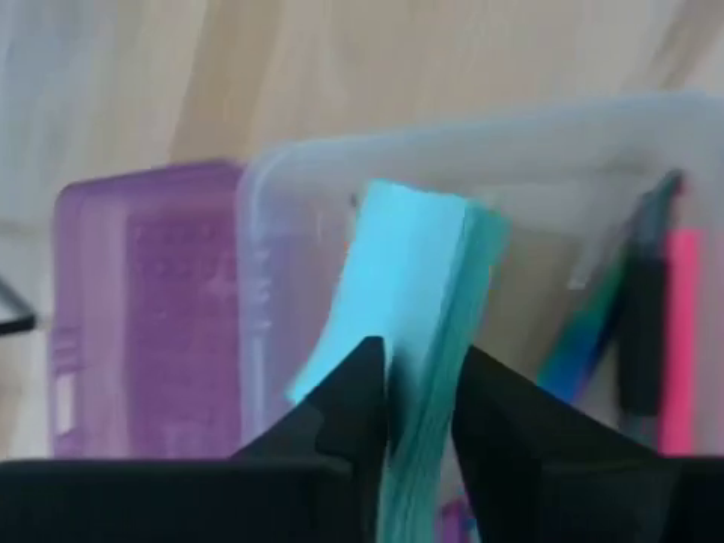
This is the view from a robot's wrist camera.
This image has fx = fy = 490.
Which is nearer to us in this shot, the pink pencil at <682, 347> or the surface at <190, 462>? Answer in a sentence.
Comparing how far the pink pencil at <682, 347> and the surface at <190, 462> are from the camera, the nearer is the surface at <190, 462>.

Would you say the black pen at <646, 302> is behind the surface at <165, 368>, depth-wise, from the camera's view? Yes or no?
No

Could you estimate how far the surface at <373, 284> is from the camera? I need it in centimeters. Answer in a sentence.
From the viewpoint of this photo, the surface at <373, 284> is 11.8 cm away.

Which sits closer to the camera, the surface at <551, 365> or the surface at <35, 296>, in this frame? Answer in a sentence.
From the camera's viewpoint, the closer of the surface at <551, 365> and the surface at <35, 296> is the surface at <551, 365>.

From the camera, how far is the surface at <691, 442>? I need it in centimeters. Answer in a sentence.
Relative to the camera, the surface at <691, 442> sits at a depth of 12.4 cm.

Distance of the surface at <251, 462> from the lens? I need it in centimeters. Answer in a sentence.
Looking through the camera, the surface at <251, 462> is about 3.6 cm away.

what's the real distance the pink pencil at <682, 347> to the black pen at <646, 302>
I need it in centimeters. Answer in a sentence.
Taking depth into account, the pink pencil at <682, 347> and the black pen at <646, 302> are 1.5 cm apart.

